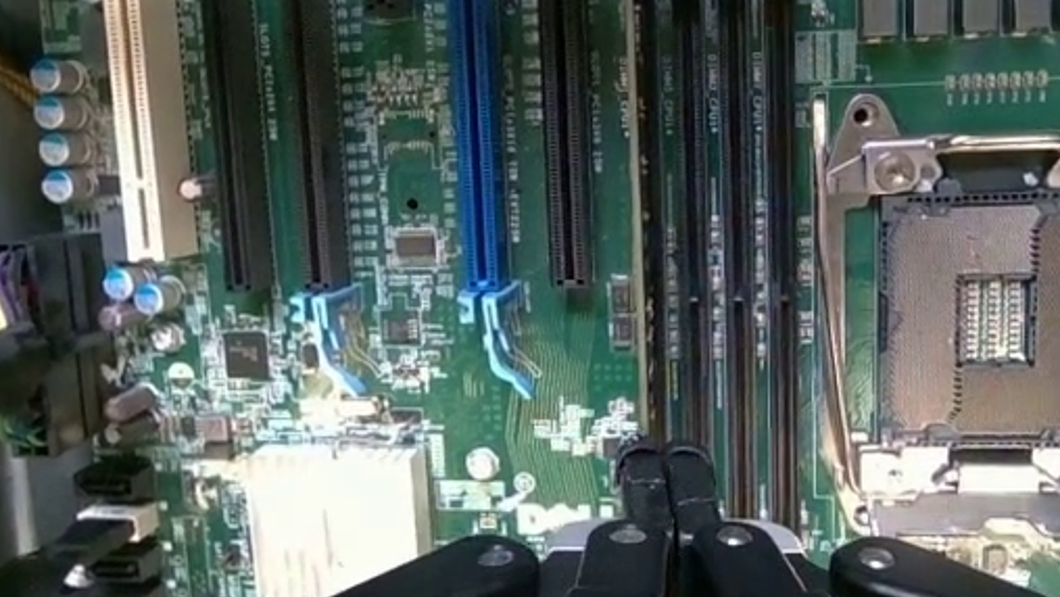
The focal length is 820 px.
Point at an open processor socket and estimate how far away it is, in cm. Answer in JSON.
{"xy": [1004, 301], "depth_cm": 18.4}
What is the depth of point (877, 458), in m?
0.190
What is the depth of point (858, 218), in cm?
18.6
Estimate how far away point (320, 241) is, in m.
0.197
